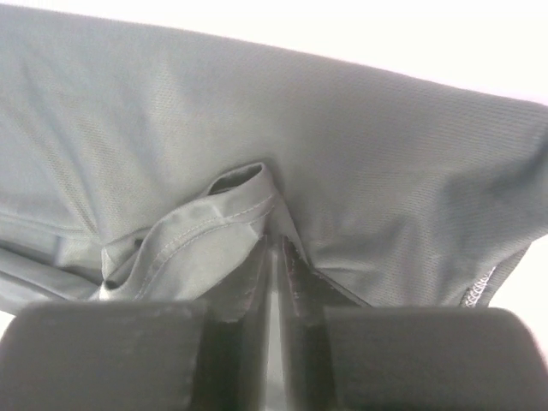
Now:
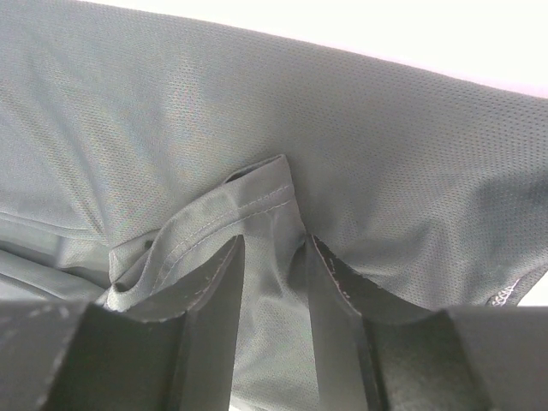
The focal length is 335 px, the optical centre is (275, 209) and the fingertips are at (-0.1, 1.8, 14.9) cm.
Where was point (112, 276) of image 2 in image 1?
[104, 272]
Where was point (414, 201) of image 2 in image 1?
[386, 198]
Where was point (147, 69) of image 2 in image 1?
[130, 76]
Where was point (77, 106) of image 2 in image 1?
[69, 112]
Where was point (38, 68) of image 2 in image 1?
[32, 76]
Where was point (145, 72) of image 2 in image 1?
[129, 78]
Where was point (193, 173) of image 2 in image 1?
[179, 173]
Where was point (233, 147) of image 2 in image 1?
[215, 149]
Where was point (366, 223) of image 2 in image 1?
[341, 220]
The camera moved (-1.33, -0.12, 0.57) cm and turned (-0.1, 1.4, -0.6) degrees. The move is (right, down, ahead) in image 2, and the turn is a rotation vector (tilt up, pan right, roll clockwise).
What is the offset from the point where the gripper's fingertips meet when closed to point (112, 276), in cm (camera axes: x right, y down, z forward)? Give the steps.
Same point in image 1: (104, 272)
Lens distortion: small
Corrected for the turn = (104, 272) rotated by (0.1, -1.4, 0.6) degrees = (93, 270)
Disparity in x = 93 - 112 = -19 px
Pixels from centre = 93 - 275 = -182 px
Depth = (focal length * move right - pixels from centre * move ahead) / disparity = (335 * (-1.33) - (-182) * 0.57) / (-19) = (-445.55 - (-103.74)) / (-19) = -341.81 / (-19) = 18.0 cm
Right of the camera = (x - centre x) * depth / focal length = (112 - 275) * 18.0 / 335 = -8.8 cm
Down from the camera = (y - centre y) * depth / focal length = (276 - 209) * 18.0 / 335 = 3.6 cm
From the fingertips = (right, down, depth) - fingertips = (-8.8, 3.6, 18.0) - (-0.1, 1.8, 14.9) = (-8.7, 1.8, 3.1) cm
Between the fingers? no
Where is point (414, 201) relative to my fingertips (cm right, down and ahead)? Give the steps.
Same point in image 1: (386, 198)
Lens distortion: small
Corrected for the turn = (386, 198) rotated by (0.1, -1.4, 0.6) degrees = (377, 199)
Disparity in x = 377 - 414 = -37 px
Pixels from centre = 377 - 275 = 102 px
Depth = (focal length * move right - pixels from centre * move ahead) / disparity = (335 * (-1.33) - 102 * 0.57) / (-37) = (-445.55 - 58.14) / (-37) = -503.69 / (-37) = 13.6 cm
Right of the camera = (x - centre x) * depth / focal length = (414 - 275) * 13.6 / 335 = 5.6 cm
Down from the camera = (y - centre y) * depth / focal length = (201 - 209) * 13.6 / 335 = -0.3 cm
From the fingertips = (right, down, depth) - fingertips = (5.6, -0.3, 13.6) - (-0.1, 1.8, 14.9) = (5.7, -2.1, -1.3) cm
Between the fingers? no
